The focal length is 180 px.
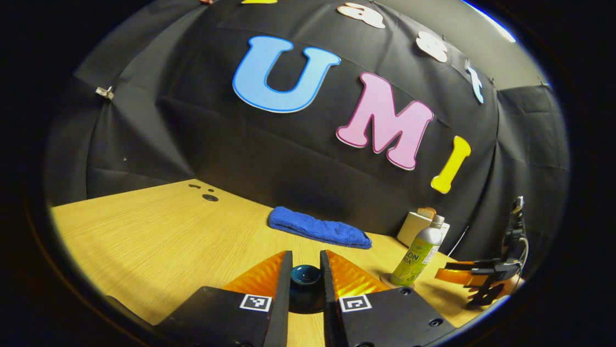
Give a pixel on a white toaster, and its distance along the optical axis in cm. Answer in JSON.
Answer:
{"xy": [414, 228], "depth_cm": 62.9}

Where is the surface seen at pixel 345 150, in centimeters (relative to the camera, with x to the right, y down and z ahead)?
(13.0, -8.9, 60.5)

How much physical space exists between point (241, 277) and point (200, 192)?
530 mm

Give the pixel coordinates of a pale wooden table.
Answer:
(164, 240)

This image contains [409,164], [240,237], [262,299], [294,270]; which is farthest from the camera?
[409,164]

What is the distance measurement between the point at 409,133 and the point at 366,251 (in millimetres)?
529

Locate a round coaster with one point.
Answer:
[387,281]

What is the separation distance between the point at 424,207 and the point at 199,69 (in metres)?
1.164

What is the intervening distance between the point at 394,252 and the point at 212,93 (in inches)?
33.92

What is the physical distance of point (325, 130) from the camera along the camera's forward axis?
57.8 cm

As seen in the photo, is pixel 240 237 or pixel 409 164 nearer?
pixel 240 237

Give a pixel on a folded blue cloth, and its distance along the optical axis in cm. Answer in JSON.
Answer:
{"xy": [318, 228], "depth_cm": 50.4}

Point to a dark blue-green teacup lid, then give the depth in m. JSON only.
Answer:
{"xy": [306, 276], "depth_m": 0.109}

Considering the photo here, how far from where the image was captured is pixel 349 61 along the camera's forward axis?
1.748 feet

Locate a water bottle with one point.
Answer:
(419,250)

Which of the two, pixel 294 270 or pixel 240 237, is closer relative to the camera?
pixel 294 270

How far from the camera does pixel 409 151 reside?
2.078 ft

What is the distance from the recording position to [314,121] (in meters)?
0.566

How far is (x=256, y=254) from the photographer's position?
287mm

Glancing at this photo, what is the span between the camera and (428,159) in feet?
2.151

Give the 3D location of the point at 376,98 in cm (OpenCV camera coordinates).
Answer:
(25.4, -31.8, 57.4)

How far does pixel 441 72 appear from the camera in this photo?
0.603 meters

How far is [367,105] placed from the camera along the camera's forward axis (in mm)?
575
